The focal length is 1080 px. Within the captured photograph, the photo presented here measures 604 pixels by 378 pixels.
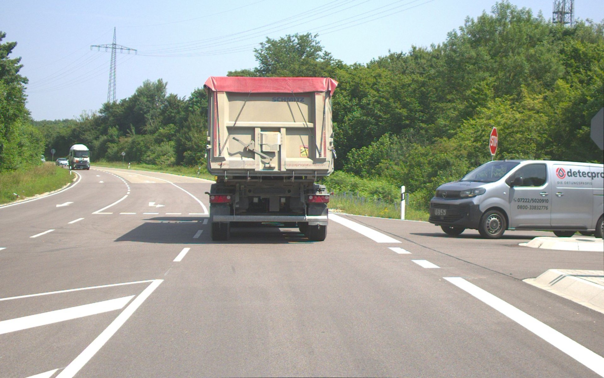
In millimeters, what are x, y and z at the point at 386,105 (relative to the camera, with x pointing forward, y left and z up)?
(77037, -6193, 5635)

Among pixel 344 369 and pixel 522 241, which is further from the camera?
pixel 522 241

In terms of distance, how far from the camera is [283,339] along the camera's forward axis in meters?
9.71

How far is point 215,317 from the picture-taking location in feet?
36.0

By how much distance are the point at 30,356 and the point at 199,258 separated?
30.9 ft

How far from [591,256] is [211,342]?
1215 cm

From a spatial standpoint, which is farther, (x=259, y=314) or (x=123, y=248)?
(x=123, y=248)

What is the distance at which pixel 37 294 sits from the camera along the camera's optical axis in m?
12.9

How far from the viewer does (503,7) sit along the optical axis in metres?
60.1

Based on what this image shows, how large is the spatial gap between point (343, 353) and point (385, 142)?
193 ft

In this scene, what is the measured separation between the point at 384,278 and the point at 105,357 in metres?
6.99

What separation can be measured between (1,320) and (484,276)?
7.20 m

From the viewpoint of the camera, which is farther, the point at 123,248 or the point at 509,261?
the point at 123,248

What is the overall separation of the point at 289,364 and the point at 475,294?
5.00 meters

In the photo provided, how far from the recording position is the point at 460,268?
1651 centimetres

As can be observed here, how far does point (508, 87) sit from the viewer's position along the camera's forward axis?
5970cm

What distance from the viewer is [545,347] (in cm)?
939

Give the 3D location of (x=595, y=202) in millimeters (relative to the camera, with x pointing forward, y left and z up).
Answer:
(25401, -6964, -405)

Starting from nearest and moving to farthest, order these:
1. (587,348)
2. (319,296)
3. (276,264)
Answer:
(587,348)
(319,296)
(276,264)

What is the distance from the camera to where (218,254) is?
19.1 metres

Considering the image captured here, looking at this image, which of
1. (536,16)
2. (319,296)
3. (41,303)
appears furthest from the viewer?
(536,16)

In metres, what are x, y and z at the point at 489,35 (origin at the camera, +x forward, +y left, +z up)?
(60.18, -10.57, 8.30)

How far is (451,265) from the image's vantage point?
17163 millimetres
